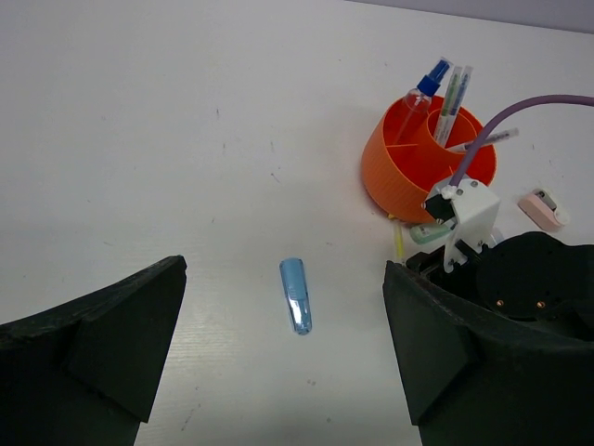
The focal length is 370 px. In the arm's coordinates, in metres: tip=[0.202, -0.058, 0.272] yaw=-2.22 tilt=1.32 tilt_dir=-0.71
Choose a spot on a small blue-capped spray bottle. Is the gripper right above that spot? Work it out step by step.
Small blue-capped spray bottle: at (418, 102)
Going straight down, the gripper lands at: (237, 343)
Offset right in the picture ≈ 0.183 m
Offset up in the picture ≈ 0.263 m
Picture right, in the arm's axes = (cos(yaw), sin(yaw)) = (cos(-2.22), sin(-2.22)) = (-0.605, -0.797)
Picture up, in the arm's axes = (-sin(yaw), cos(yaw)) = (0.797, -0.605)
Move = offset right * picture right + offset up * picture up = 0.183 * (-0.605, -0.797) + 0.263 * (0.797, -0.605) = (0.099, -0.305) m
Goal = tip + move = (0.202, -0.058) + (0.099, -0.305) = (0.301, -0.363) m
Distance to move = sqrt(0.099^2 + (-0.305)^2) = 0.321 m
Lined up (within 0.02 m)? 0.321 >= 0.02, so no
